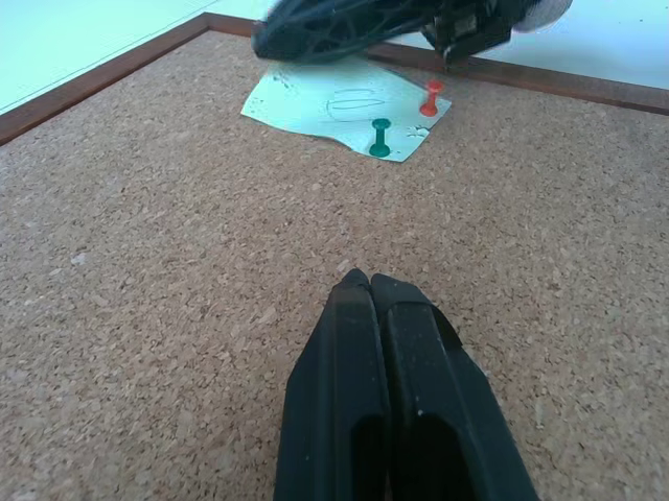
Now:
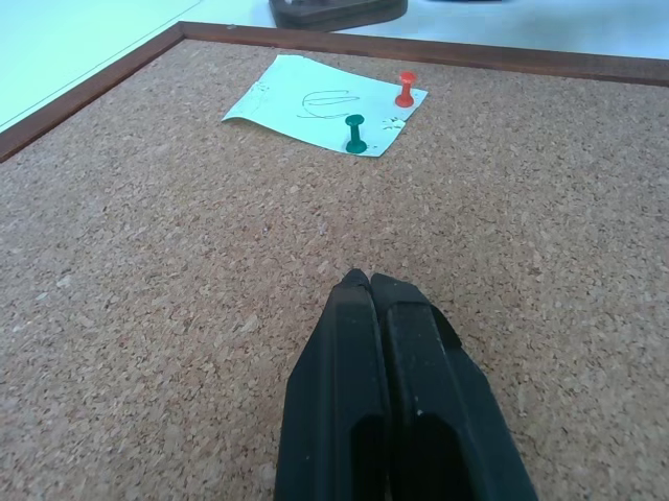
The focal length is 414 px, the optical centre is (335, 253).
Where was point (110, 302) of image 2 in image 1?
[125, 283]
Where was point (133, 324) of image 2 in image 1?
[148, 307]
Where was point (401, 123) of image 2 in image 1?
[425, 132]
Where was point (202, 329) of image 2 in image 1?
[219, 317]
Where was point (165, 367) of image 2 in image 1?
[180, 353]
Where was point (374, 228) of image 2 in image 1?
[395, 231]
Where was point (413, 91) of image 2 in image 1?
[438, 101]
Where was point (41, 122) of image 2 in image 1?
[61, 99]
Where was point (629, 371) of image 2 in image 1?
[646, 392]
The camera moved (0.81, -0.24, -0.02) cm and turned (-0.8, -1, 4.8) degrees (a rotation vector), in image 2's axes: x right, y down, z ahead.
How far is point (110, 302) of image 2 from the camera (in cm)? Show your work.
In image 1: (125, 283)
Lens distortion: small
With the camera's turn undone = (125, 283) rotated by (0.8, 1, -4.8) degrees = (137, 294)
Disparity in x = 137 - 110 = 27 px
Pixels from centre = 137 - 335 = -198 px
Depth = (focal length · move right - pixels from centre · move ahead) / disparity = (414 · 0.81 - (-198) · (-0.02)) / 27 = (335.34 - 3.96) / 27 = 331.38 / 27 = 12.3 cm
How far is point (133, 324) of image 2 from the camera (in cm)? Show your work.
In image 1: (148, 307)
Lens distortion: small
With the camera's turn undone = (148, 307) rotated by (0.8, 1, -4.8) degrees = (162, 316)
Disparity in x = 162 - 133 = 29 px
Pixels from centre = 162 - 335 = -173 px
Depth = (focal length · move right - pixels from centre · move ahead) / disparity = (414 · 0.81 - (-173) · (-0.02)) / 29 = (335.34 - 3.46) / 29 = 331.88 / 29 = 11.4 cm
